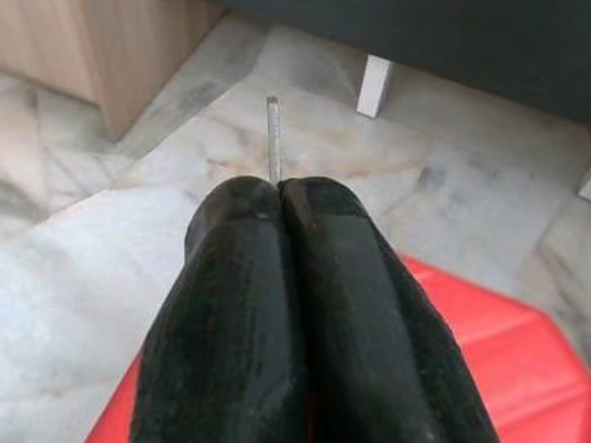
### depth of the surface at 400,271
About 7.1 centimetres

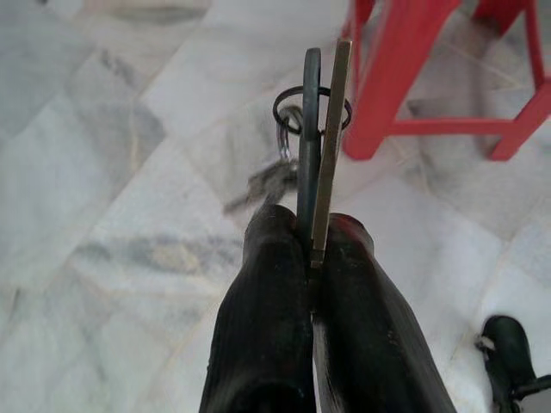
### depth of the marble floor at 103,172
About 79.3 centimetres

